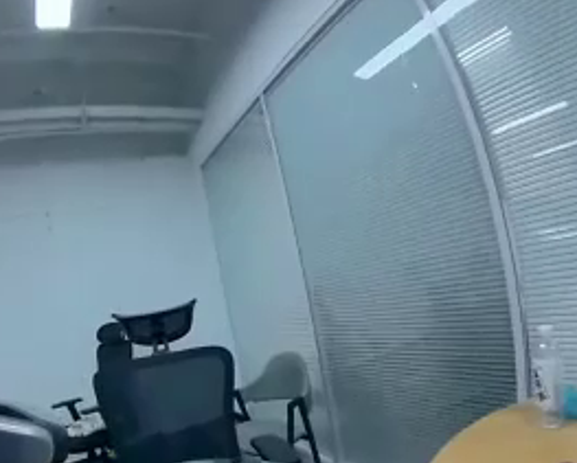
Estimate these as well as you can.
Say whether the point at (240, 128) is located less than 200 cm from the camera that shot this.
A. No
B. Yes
A.
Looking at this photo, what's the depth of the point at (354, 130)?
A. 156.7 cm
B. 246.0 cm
A.
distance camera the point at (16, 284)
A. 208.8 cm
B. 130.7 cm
A.
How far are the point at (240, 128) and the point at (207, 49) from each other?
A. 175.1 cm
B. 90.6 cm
B.
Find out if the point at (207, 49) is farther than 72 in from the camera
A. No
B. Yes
B.
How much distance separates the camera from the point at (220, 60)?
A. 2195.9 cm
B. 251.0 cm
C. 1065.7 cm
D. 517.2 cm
B.
